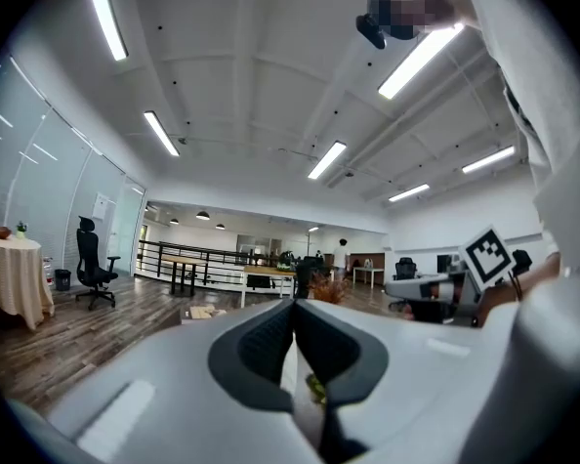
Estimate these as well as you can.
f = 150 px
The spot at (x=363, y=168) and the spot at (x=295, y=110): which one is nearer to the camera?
The spot at (x=295, y=110)
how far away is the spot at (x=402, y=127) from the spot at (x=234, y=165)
4.08 m
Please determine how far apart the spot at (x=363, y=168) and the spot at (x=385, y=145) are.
0.98 m
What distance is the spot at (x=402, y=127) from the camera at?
1.94 m
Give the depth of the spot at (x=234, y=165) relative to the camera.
3.79 m
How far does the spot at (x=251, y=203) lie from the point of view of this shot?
3.78 m
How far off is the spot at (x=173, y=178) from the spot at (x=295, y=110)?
3.57 m
